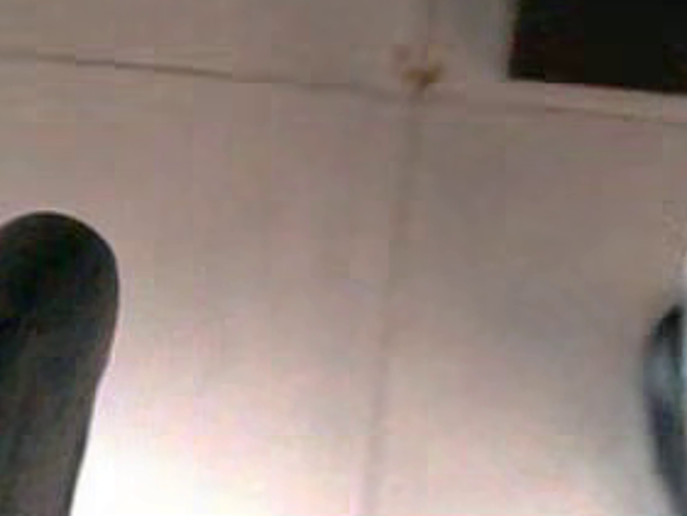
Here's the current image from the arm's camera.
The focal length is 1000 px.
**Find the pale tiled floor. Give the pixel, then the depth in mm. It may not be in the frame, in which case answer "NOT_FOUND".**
299,265, 602 millimetres

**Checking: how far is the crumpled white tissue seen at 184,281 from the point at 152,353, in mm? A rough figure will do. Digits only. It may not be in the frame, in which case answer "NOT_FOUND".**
NOT_FOUND

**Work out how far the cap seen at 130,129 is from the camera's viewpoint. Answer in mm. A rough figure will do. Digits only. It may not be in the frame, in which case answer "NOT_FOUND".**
NOT_FOUND

